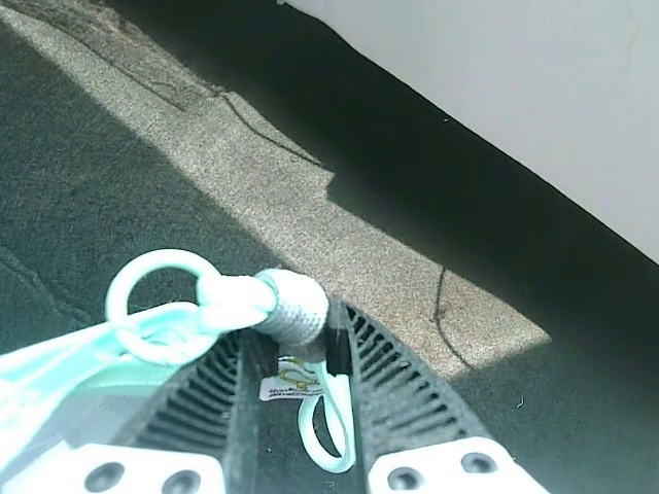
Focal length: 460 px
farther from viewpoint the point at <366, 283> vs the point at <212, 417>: the point at <366, 283>
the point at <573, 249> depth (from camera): 35.3 cm
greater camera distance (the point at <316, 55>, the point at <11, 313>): the point at <316, 55>
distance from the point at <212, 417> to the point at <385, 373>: 3.7 cm
